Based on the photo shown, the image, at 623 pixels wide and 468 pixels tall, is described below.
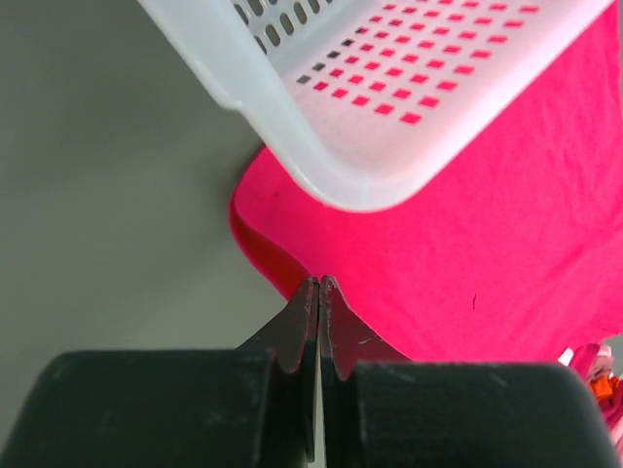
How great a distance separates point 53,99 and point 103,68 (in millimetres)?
24

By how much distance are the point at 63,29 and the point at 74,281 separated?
0.365ft

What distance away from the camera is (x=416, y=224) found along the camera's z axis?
294mm

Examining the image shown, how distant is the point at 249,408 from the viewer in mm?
33

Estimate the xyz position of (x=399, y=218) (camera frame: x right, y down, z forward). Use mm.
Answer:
(62, -12, 282)

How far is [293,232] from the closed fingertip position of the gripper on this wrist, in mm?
95

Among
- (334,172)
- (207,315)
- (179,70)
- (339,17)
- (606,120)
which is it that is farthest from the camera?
(606,120)

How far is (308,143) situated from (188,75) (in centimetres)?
10.6

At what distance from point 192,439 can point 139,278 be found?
0.190 metres

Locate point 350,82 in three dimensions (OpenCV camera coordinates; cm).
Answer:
(1.5, -6.8, 17.0)

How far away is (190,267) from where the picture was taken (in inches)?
8.39

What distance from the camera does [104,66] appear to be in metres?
0.161

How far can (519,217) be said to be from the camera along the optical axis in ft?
1.221

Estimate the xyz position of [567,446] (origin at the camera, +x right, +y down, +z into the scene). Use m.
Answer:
(0.019, 0.016, 0.029)

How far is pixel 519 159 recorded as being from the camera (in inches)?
13.30

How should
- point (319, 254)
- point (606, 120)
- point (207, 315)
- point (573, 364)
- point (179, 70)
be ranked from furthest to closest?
point (573, 364) → point (606, 120) → point (319, 254) → point (207, 315) → point (179, 70)

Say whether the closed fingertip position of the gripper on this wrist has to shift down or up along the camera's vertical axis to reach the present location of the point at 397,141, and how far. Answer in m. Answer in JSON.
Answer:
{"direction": "up", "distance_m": 0.052}

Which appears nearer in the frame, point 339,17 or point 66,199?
point 66,199

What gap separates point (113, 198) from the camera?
181 mm

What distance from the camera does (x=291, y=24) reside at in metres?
0.193

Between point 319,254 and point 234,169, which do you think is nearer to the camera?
point 234,169

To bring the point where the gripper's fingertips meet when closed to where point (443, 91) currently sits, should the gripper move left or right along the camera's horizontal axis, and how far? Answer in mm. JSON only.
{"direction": "right", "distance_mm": 47}

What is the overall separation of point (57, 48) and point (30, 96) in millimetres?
22

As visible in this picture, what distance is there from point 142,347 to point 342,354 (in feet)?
0.586

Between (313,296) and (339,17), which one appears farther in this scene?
(339,17)

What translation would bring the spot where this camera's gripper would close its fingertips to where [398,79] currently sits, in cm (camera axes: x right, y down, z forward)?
(3.4, -8.4, 1.0)

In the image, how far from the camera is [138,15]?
0.527 feet
